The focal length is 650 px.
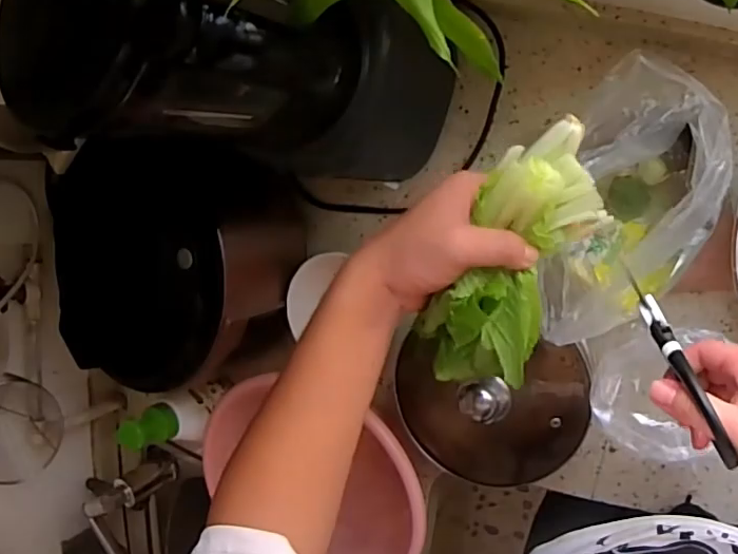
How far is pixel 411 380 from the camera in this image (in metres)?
0.702

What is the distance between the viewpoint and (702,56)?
593 mm

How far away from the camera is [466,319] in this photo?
398 mm

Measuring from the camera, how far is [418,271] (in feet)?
1.371

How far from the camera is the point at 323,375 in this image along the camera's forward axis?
429mm

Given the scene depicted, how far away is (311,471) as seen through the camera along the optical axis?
0.428m

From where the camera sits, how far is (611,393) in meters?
0.595

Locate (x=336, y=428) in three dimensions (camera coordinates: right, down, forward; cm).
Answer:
(-2.5, 10.2, 43.7)

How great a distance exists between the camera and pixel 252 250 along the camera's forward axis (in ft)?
2.261

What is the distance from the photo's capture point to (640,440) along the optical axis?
593 millimetres
